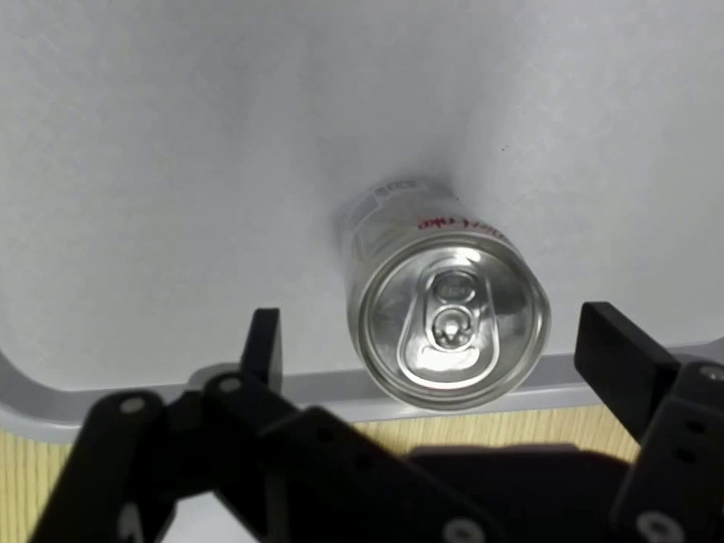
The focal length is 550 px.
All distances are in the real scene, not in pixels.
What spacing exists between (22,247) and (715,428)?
264 mm

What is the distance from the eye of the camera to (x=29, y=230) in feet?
0.796

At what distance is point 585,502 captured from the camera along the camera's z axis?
0.084m

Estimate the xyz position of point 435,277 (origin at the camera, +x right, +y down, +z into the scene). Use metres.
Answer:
(0.020, 0.002, 0.152)

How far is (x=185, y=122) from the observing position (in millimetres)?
235

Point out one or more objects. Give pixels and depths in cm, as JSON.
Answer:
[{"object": "can", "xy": [452, 324], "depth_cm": 15.4}]

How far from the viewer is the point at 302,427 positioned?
0.302 feet

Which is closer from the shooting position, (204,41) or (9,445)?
(204,41)

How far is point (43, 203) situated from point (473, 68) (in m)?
0.199

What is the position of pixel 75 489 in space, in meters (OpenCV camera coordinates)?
(-0.044, 0.033, 0.082)

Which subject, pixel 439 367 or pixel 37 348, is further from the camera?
pixel 37 348

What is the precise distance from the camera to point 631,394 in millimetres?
136

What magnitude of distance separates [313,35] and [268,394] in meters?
0.173

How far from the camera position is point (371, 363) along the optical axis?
6.27 inches

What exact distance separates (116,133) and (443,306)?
0.168m

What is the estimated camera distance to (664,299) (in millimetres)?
272

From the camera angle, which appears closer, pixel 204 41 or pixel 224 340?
pixel 204 41

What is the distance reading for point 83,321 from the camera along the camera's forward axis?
0.842 ft
